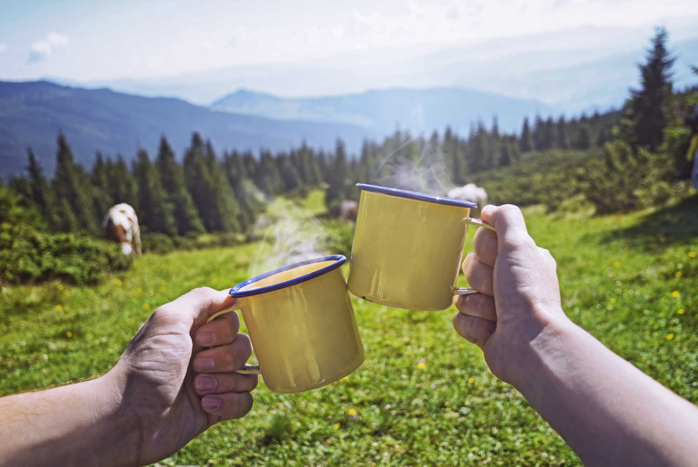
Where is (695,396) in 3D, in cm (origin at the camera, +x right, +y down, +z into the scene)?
(244, 115, 325)

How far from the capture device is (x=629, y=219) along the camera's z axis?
1084 cm

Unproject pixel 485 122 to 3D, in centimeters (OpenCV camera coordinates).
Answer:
(1379, -1125, 4656)

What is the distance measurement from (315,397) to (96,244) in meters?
6.86

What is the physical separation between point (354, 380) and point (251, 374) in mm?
2017

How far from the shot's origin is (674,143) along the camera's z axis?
42.8 ft

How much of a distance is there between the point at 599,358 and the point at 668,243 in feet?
25.3

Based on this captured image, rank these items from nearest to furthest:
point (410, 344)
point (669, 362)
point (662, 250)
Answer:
point (669, 362) → point (410, 344) → point (662, 250)

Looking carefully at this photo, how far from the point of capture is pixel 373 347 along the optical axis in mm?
4633

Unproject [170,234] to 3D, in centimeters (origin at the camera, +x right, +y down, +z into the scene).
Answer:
(-1052, 4, 2720)

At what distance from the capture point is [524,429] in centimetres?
318

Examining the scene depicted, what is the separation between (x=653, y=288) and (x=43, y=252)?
9.34 meters

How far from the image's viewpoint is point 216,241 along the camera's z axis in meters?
23.7

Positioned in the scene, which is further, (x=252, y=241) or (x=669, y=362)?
(x=252, y=241)

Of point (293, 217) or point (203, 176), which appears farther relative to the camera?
point (203, 176)

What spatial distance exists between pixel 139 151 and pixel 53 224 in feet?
22.4

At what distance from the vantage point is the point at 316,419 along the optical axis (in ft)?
11.3

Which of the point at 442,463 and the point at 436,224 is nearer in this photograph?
the point at 436,224

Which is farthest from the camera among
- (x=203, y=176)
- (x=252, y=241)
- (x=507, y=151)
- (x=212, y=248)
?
(x=507, y=151)

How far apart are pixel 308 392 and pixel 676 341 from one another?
321 centimetres

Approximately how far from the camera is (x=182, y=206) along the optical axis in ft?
93.6

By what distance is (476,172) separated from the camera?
41.5 metres

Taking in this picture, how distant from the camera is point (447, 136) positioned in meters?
47.1
